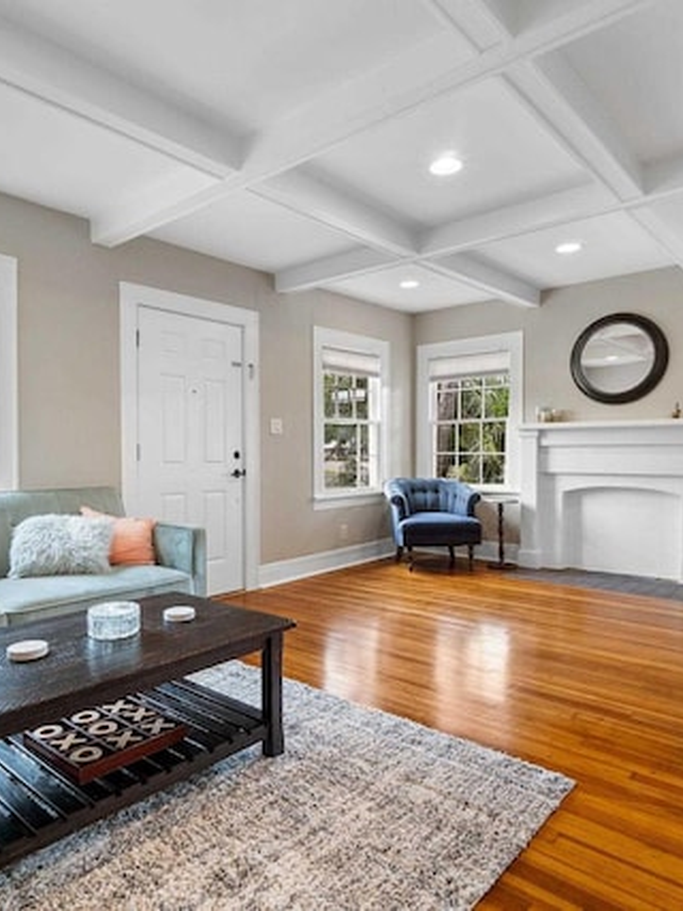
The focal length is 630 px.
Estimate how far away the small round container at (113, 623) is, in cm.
207.1
